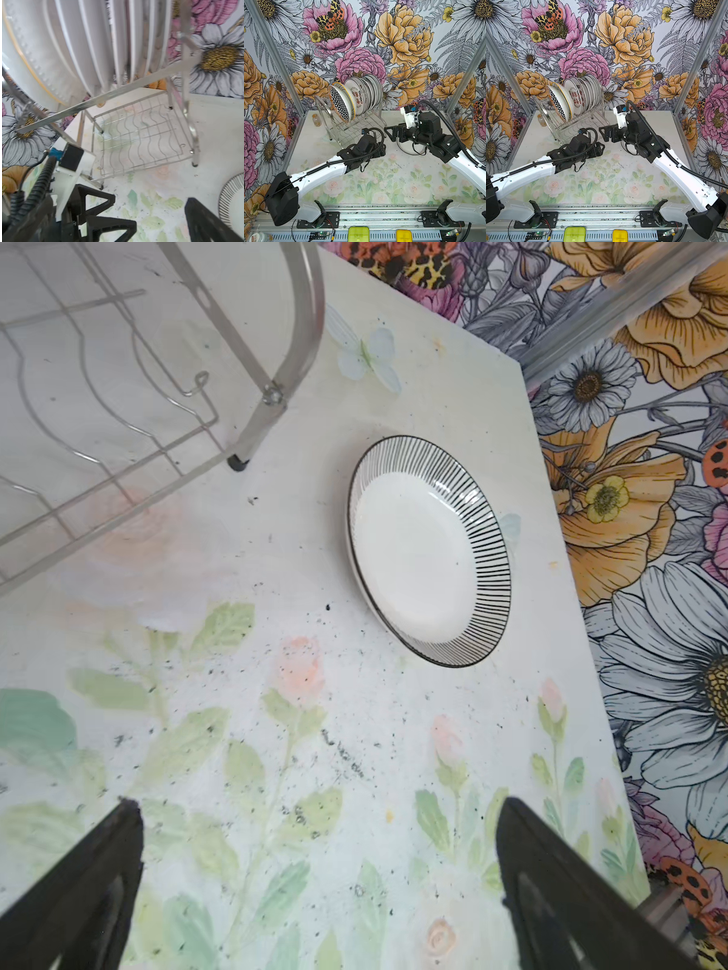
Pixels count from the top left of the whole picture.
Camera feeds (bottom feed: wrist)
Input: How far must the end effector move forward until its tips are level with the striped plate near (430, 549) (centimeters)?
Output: Measured along the approach axis, the fingertips are short of the striped plate near (430, 549) by 32.4 cm.
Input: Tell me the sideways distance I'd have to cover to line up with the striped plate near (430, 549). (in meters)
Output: Measured sideways from the fingers, the position of the striped plate near (430, 549) is 0.106 m to the right.
